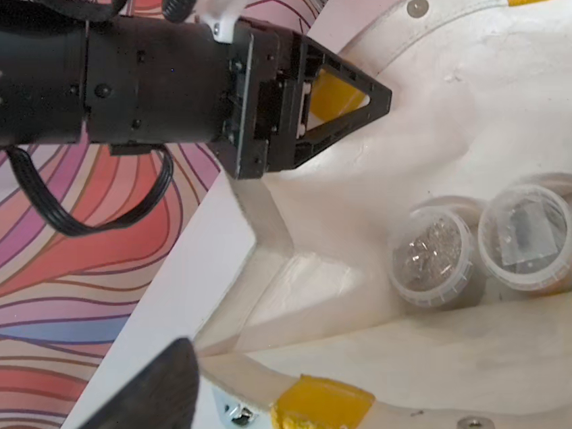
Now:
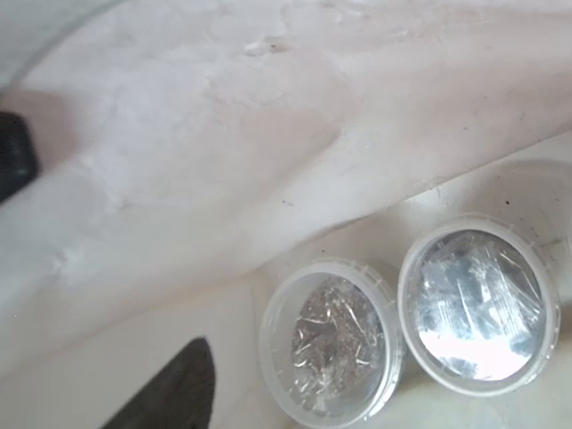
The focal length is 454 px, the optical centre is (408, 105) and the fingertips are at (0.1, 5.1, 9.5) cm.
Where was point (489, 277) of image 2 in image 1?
[536, 218]
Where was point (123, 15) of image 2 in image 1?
[419, 45]
